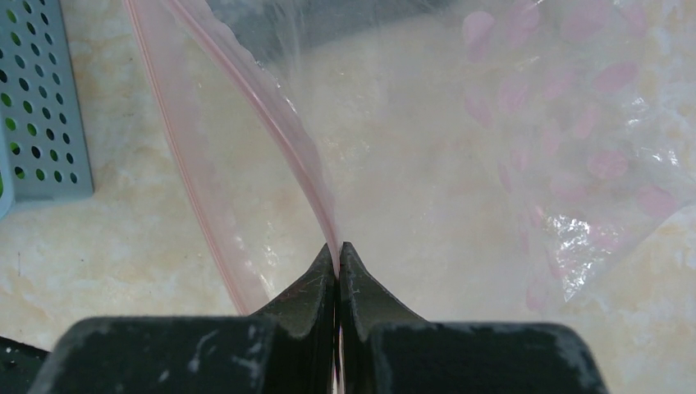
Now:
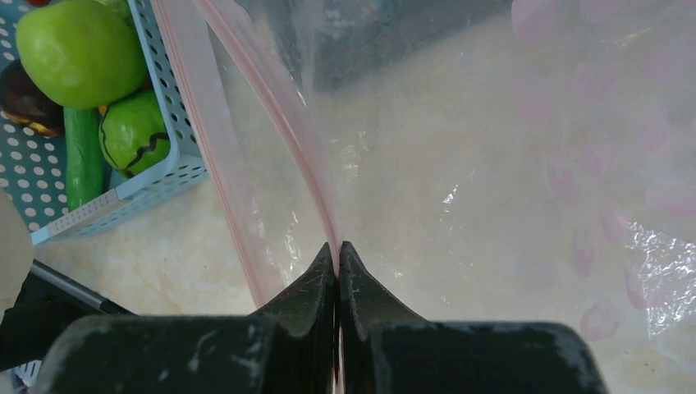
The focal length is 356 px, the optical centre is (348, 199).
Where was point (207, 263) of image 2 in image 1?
[84, 256]
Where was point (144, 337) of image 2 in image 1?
on the gripper
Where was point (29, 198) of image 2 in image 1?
out of view
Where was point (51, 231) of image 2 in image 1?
out of view
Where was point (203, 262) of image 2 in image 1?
[78, 255]
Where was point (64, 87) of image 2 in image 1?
out of view
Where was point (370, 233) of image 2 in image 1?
[284, 220]
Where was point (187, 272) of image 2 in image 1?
[55, 268]
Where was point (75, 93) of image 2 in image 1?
out of view
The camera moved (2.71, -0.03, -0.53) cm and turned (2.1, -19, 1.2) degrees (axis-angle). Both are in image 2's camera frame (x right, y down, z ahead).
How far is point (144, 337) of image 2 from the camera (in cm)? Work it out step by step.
In image 1: it moves with the camera, so can't triangulate
Depth by eye ≈ 3.2 cm
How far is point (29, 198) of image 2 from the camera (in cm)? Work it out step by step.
In image 1: out of view, so can't triangulate
Depth by eye ≈ 33.8 cm
